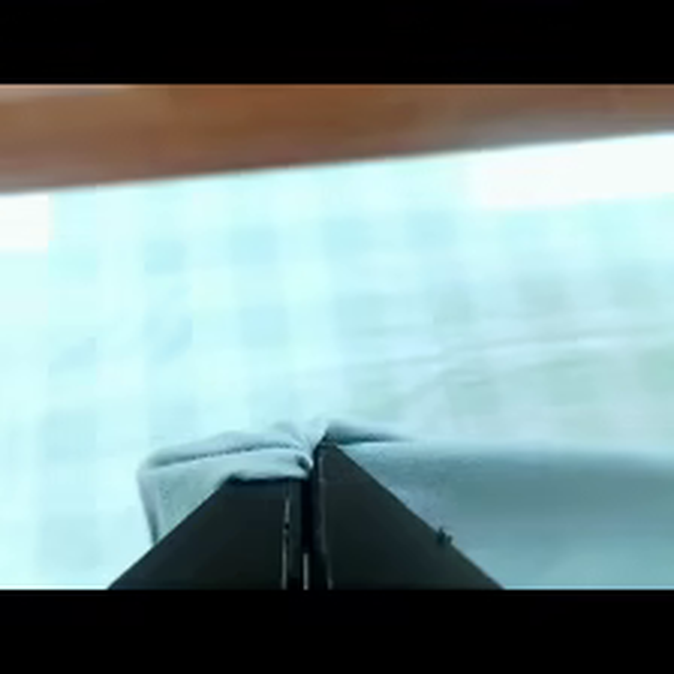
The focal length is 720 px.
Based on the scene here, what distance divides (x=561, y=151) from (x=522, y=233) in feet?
0.300

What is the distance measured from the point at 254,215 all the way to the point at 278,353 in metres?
0.124

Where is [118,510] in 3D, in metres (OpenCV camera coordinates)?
(-0.140, 0.115, 0.516)

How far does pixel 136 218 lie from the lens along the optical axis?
60.7 cm

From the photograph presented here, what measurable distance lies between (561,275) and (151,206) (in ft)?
1.136

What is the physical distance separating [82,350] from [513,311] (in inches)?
13.52

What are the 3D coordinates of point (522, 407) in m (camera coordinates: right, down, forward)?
(0.160, 0.046, 0.558)

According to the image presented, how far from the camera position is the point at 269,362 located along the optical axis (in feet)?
1.866

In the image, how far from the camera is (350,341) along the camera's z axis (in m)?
0.581

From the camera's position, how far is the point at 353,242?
604 mm

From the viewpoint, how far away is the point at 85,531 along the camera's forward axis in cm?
51.0

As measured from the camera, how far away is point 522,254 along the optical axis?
0.602m

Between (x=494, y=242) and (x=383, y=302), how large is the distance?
0.111 metres

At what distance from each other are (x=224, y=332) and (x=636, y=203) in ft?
1.212

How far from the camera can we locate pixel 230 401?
0.550 metres

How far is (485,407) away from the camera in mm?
557

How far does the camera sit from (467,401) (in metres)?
0.559

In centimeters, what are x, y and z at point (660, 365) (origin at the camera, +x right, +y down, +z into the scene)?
(27.5, 1.3, 57.4)
